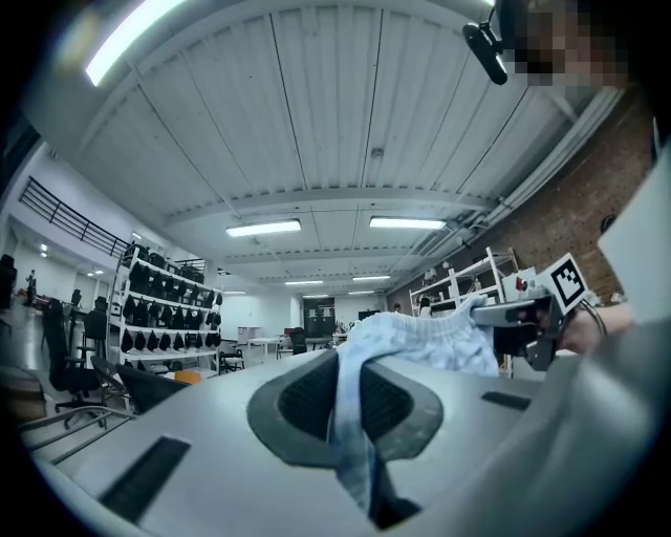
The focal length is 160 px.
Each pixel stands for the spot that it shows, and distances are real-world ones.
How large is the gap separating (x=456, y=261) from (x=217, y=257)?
594.2cm

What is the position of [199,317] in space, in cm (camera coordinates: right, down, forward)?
(-254.4, 85.7, 229.5)

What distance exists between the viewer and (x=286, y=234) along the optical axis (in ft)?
10.027

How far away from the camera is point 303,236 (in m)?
3.184

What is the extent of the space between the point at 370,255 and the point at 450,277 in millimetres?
1866

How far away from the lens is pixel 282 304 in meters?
4.908

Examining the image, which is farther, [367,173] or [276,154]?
[367,173]

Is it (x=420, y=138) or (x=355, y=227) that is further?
(x=355, y=227)

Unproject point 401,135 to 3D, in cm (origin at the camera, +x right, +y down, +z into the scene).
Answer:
(65.3, -140.3, 127.8)

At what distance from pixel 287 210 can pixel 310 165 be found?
0.890m

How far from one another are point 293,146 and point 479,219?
301.9cm

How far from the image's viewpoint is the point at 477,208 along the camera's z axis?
1.979m

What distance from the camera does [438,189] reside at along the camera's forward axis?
6.473 feet

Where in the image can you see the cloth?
[419, 342]

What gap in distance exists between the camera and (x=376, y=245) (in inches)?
148.68

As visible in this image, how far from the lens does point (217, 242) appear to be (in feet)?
9.881

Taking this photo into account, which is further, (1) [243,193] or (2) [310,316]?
(2) [310,316]

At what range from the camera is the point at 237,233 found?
218.0cm
